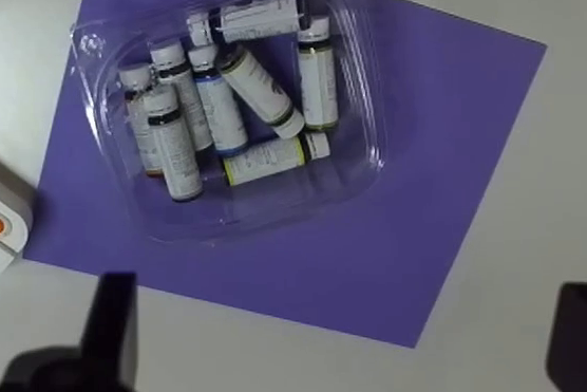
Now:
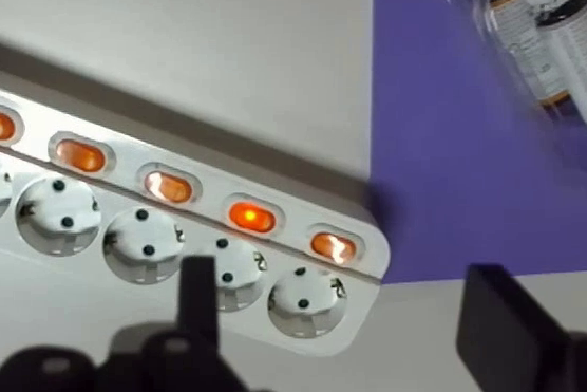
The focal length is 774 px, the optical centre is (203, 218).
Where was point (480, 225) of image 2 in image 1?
[106, 240]
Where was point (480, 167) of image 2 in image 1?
[113, 202]
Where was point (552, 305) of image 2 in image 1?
[144, 310]
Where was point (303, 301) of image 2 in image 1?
out of view
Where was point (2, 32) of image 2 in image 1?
out of view
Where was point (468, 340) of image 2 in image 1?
on the gripper
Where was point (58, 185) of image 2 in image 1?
out of view
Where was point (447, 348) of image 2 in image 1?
[67, 318]
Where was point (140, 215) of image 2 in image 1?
out of view
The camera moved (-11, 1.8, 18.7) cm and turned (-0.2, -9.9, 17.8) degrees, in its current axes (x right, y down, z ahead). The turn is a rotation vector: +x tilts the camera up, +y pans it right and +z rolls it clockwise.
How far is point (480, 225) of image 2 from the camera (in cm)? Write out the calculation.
Same point in image 1: (106, 240)
Lens distortion: small
With the camera's turn undone = (106, 240) rotated by (0.2, 9.9, -17.8) degrees = (249, 245)
Disparity in x = 249 - 480 = -231 px
Pixels from centre = 249 - 203 = 46 px
Depth = (focal length * move right - pixels from centre * move ahead) / disparity = (774 * (-11) - 46 * 18.7) / (-231) = (-8514 - 860.2) / (-231) = -9374.2 / (-231) = 40.6 cm
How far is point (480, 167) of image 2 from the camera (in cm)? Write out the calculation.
Same point in image 1: (113, 202)
Lens distortion: small
With the camera's turn undone = (113, 202) rotated by (0.2, 9.9, -17.8) degrees = (244, 207)
Disparity in x = 244 - 480 = -236 px
Pixels from centre = 244 - 203 = 41 px
Depth = (focal length * move right - pixels from centre * move ahead) / disparity = (774 * (-11) - 41 * 18.7) / (-236) = (-8514 - 766.7) / (-236) = -9280.7 / (-236) = 39.3 cm
